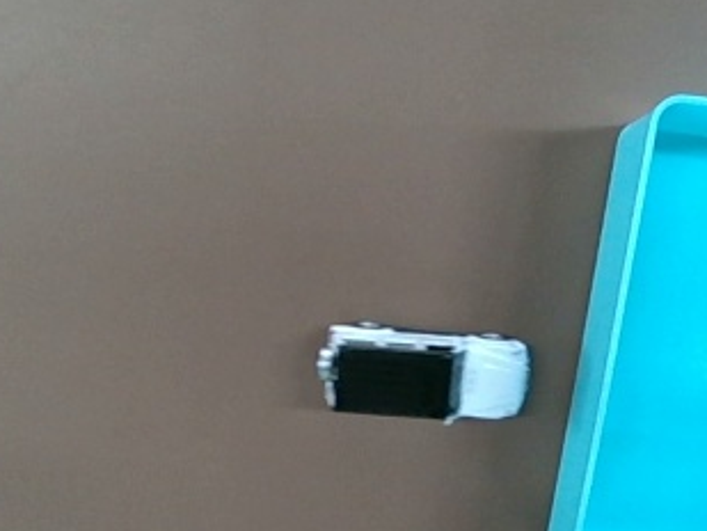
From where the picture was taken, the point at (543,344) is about 57.3 centimeters away.
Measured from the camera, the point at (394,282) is 57.2 centimeters away.
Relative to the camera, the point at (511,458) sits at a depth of 58.3 centimeters.
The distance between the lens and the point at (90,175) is 57.0 centimeters.
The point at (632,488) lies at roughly 58.3 centimeters from the camera.
